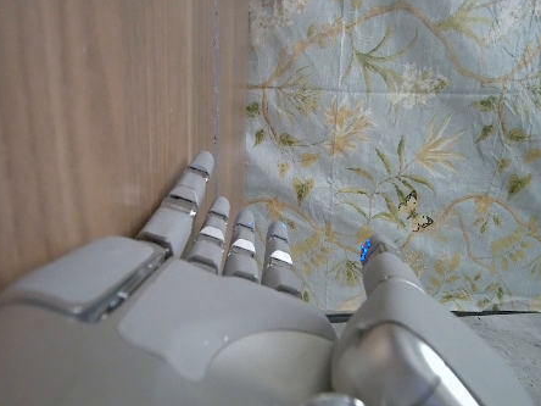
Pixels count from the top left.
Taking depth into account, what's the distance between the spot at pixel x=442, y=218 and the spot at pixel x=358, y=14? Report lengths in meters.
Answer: It's about 0.396 meters.
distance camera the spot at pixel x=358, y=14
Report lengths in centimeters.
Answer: The camera is 49.0 centimeters from the spot at pixel x=358, y=14.
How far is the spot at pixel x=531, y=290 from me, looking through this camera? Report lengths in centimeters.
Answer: Its depth is about 59.2 centimeters.
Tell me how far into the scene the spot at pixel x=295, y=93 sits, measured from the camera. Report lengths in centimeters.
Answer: About 52.3 centimeters.
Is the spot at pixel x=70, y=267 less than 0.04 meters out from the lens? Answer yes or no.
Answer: No
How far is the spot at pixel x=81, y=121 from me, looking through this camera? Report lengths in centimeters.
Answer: The spot at pixel x=81, y=121 sits about 7.6 centimeters away.
